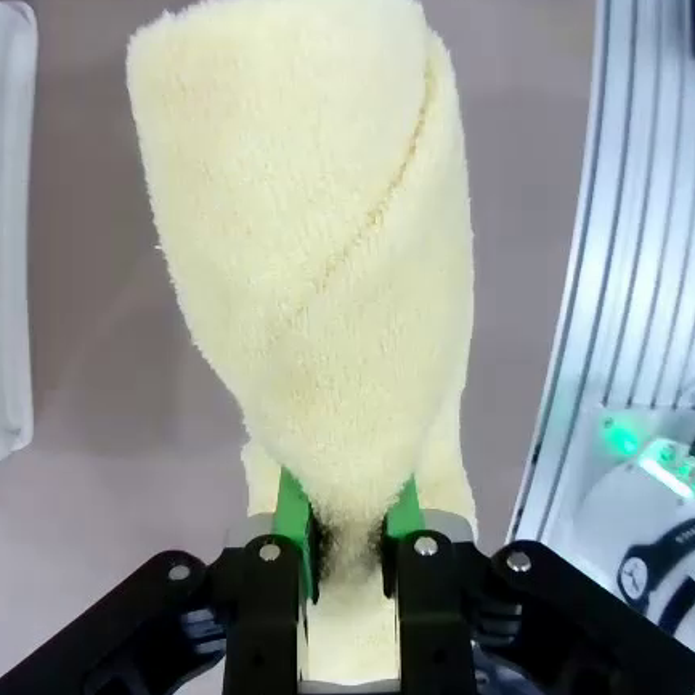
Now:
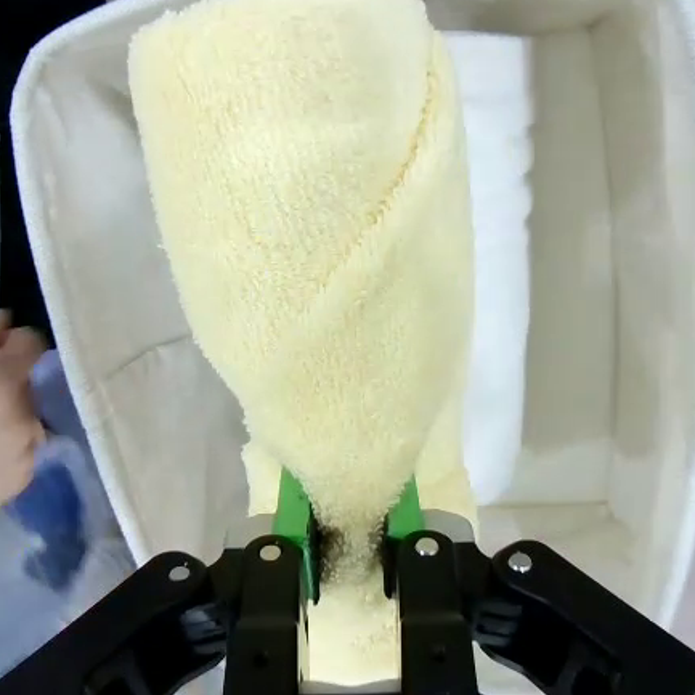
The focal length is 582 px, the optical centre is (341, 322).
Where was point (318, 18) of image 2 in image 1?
moved
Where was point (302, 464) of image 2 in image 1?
moved
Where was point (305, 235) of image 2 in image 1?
moved
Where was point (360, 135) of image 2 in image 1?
moved
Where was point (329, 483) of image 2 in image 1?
moved
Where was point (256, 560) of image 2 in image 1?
on the gripper
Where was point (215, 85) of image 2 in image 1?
moved
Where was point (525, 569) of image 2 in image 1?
on the gripper
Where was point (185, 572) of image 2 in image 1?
on the gripper
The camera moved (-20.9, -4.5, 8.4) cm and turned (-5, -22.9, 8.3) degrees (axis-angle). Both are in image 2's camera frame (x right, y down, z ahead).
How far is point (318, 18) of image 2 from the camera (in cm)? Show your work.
Match in image 1: it moved, so can't triangulate
Estimated depth ≈ 8.7 cm
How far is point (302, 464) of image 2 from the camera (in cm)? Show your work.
Match in image 1: it moved, so can't triangulate
Estimated depth ≈ 11.8 cm
